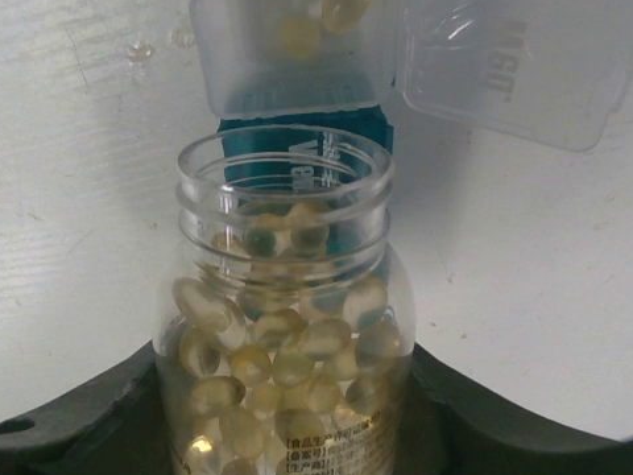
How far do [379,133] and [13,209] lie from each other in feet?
0.367

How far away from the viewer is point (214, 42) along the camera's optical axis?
105mm

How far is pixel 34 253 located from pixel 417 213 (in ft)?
0.410

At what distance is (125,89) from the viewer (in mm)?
128

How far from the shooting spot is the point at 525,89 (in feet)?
0.449

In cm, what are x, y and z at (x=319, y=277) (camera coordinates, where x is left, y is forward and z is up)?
(0.0, 8.6, -0.7)

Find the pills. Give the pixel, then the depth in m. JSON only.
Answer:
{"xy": [274, 367], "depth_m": 0.085}

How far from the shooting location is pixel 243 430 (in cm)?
8.6

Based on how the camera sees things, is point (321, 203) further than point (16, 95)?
No

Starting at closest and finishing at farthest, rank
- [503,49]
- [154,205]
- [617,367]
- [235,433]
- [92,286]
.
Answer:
[235,433] < [503,49] < [154,205] < [92,286] < [617,367]

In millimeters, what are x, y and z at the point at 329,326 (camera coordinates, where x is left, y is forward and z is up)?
(-2, 86, -15)

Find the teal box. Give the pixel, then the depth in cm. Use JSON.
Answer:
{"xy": [309, 123], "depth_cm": 11.6}

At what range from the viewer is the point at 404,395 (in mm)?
104

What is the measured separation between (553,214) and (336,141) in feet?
0.307

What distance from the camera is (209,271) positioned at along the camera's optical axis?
0.287 feet

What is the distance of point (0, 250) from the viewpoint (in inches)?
6.37

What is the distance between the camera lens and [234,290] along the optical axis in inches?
3.42

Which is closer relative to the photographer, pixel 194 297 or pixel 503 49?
pixel 194 297
